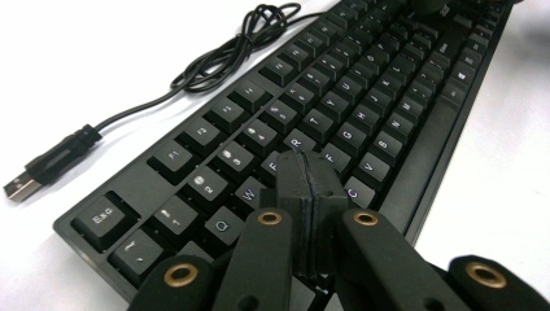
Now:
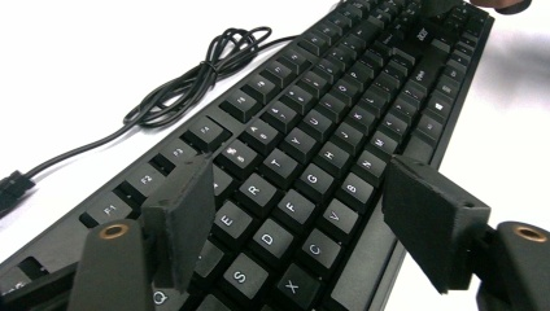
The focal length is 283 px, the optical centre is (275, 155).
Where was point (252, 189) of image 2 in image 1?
[294, 142]
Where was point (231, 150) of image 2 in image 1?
[273, 109]
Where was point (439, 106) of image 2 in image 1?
[462, 76]
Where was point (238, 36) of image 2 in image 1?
[268, 13]
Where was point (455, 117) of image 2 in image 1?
[477, 86]
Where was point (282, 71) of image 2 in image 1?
[314, 42]
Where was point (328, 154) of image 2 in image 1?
[360, 115]
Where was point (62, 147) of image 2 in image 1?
[119, 108]
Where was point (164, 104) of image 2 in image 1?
[206, 72]
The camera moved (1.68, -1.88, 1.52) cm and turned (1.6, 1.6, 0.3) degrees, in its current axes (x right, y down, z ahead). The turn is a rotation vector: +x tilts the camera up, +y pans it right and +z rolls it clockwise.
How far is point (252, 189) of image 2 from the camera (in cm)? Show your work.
In image 1: (294, 142)
Lens distortion: small
Without the rotation = (294, 142) rotated by (-1.6, -1.6, -0.3) degrees = (286, 150)
Parallax in y = 150 - 189 = -39 px
Pixels from centre = 150 - 155 = -5 px
Depth = (focal length * move down - pixels from centre * move ahead) / parallax = (283 * (-1.88) - (-5) * 1.52) / (-39) = (-532.04 - (-7.6)) / (-39) = -524.44 / (-39) = 13.4 cm
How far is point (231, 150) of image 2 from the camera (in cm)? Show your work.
In image 1: (273, 109)
Lens distortion: small
Without the rotation = (273, 109) rotated by (-1.6, -1.6, -0.3) degrees = (265, 117)
Parallax in x = 265 - 231 = 34 px
Pixels from centre = 265 - 275 = -10 px
Depth = (focal length * move right - pixels from centre * move ahead) / parallax = (283 * 1.68 - (-10) * 1.52) / 34 = (475.44 - (-15.2)) / 34 = 490.64 / 34 = 14.4 cm
